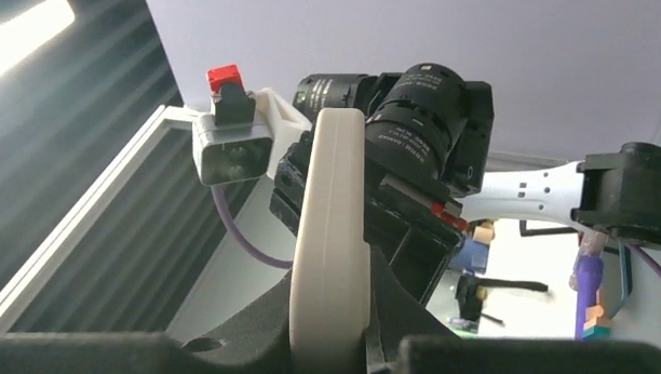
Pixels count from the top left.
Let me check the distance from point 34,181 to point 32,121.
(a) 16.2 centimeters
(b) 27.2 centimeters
b
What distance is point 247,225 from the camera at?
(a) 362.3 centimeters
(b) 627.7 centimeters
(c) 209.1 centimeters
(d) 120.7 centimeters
a
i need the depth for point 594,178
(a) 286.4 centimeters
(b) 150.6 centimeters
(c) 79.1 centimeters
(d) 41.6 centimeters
d
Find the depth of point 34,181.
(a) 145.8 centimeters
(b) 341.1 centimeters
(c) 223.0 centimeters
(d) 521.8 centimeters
c
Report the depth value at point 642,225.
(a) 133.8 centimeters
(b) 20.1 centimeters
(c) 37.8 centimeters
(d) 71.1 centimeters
c
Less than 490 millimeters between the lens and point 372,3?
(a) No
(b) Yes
a
